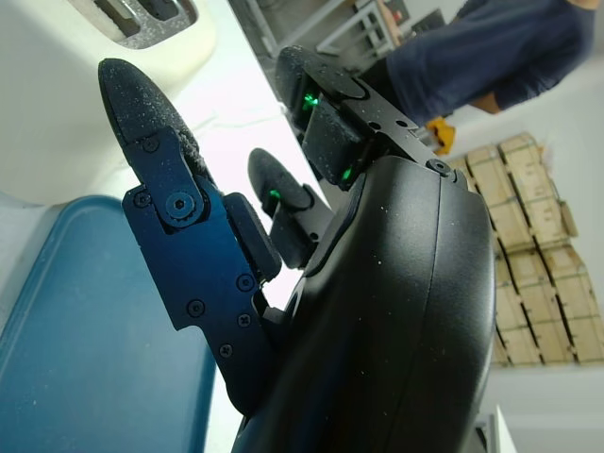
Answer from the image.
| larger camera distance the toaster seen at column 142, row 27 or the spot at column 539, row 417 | the spot at column 539, row 417 |
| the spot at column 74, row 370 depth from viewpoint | 19.6 cm |
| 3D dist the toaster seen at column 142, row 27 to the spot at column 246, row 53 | 42.1 cm |
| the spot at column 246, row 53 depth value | 51.3 cm |
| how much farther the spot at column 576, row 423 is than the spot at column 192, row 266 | 274.6 cm |
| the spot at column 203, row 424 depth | 24.8 cm |
